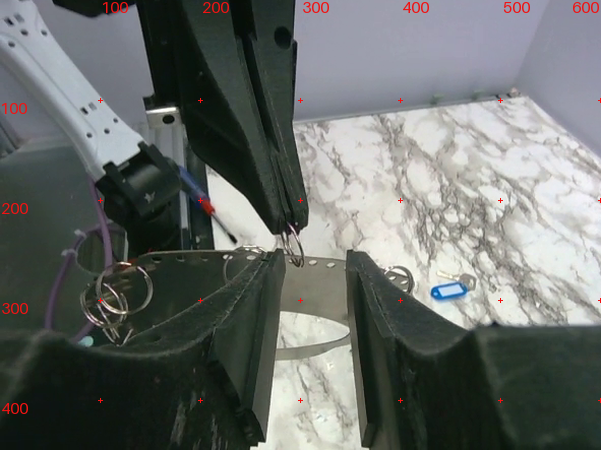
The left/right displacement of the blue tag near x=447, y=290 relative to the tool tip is 0.165 m right.
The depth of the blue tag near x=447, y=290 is 0.527 m.
